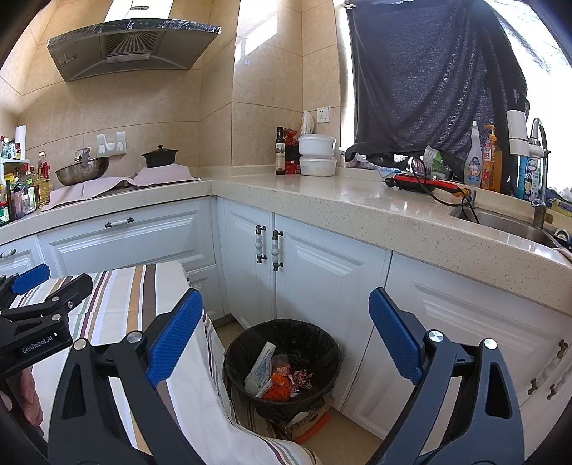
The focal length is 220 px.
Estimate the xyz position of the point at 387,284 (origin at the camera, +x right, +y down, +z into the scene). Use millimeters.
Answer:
(192, 102, 381)

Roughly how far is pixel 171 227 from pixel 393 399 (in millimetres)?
950

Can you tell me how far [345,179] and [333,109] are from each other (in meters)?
0.424

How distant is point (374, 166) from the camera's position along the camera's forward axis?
2.940ft

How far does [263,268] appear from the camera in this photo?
718 mm

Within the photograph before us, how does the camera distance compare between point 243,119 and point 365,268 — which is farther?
point 243,119

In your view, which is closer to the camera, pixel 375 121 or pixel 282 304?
pixel 282 304

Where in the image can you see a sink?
(511,222)

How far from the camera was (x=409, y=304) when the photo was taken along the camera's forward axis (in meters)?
0.345

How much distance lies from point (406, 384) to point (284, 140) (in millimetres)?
1060

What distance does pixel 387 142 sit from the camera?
34.38 inches

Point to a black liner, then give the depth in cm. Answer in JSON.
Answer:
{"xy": [282, 361], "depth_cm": 53.6}

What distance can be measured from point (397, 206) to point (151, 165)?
1.060 meters

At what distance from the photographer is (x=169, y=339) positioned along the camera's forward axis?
0.258 ft

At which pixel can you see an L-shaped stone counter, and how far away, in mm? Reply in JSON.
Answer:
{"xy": [357, 207], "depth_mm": 366}

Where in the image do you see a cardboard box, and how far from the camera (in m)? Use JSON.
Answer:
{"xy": [307, 420], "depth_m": 0.415}

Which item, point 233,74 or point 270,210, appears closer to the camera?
point 270,210

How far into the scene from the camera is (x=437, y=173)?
697 millimetres

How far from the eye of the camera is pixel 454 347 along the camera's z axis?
61mm

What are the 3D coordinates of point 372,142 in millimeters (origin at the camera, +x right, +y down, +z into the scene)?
(381, -389, 867)

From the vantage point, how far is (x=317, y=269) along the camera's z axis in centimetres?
52.5
